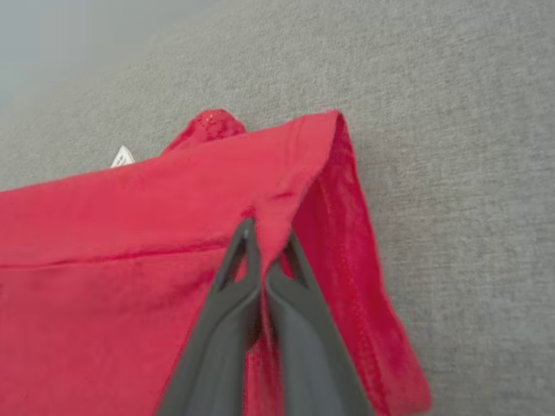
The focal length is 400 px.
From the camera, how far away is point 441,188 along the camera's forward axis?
146 mm

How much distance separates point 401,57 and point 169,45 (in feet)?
0.711

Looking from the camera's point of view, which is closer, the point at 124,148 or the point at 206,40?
the point at 124,148

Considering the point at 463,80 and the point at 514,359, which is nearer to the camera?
the point at 514,359

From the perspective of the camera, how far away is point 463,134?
0.151 meters

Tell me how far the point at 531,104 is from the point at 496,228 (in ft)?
0.162

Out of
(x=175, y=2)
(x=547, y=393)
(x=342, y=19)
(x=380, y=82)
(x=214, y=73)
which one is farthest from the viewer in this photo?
(x=175, y=2)

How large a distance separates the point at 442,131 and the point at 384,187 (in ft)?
0.100

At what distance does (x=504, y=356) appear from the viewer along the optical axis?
115mm

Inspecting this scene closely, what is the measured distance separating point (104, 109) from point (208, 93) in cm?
12.1

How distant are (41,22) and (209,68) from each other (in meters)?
0.668

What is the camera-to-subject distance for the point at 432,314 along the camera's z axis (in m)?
0.128

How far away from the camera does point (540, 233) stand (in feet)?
0.410

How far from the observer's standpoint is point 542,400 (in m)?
0.108

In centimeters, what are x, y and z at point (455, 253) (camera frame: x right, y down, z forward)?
(5.7, 1.4, 13.3)

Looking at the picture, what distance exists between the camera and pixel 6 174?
35.7cm

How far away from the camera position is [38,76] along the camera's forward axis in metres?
0.852

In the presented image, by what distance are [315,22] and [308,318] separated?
20.5 centimetres

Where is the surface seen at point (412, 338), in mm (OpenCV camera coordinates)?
(42, 40, 128)

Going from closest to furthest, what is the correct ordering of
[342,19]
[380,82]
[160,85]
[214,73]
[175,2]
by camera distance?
[380,82] → [342,19] → [214,73] → [160,85] → [175,2]

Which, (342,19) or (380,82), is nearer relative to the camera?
(380,82)

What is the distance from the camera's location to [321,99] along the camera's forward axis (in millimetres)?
195

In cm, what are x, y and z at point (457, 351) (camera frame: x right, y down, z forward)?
(5.2, 4.2, 12.1)
